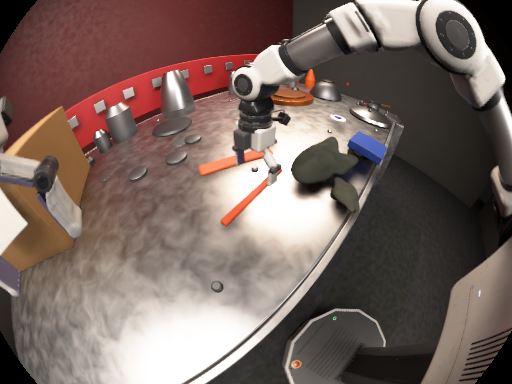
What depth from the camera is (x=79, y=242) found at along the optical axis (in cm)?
33.8

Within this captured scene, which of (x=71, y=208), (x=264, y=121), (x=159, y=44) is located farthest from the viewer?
(x=159, y=44)

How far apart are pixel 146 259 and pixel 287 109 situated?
1.036 meters

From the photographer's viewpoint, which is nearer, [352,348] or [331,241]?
[331,241]

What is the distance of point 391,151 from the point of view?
1323 millimetres

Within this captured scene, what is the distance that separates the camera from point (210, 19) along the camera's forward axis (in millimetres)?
1320

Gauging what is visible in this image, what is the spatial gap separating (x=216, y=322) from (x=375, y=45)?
47.5 centimetres

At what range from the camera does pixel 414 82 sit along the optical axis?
4.603ft

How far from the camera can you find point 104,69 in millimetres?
919

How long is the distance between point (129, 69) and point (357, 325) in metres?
2.674

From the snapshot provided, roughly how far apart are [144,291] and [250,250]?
25.6 cm

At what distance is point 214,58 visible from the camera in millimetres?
1196

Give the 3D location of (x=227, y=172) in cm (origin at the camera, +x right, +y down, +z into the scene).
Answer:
(-9.1, -6.2, 55.0)

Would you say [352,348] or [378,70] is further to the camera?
[378,70]

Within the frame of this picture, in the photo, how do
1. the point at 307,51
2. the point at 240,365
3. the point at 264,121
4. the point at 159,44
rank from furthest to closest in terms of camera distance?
the point at 159,44, the point at 240,365, the point at 264,121, the point at 307,51

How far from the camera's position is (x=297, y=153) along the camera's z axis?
2.048ft

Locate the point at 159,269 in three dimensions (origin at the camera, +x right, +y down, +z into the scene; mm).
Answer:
(-213, 171, 321)

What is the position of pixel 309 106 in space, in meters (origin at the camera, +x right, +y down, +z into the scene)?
(0.363, -0.580, 1.055)

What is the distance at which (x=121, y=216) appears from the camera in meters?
0.421

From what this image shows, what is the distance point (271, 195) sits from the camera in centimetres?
47.6

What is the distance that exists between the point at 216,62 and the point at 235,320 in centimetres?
172.1

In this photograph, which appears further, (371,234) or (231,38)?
(231,38)

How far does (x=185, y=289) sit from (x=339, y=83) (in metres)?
3.260
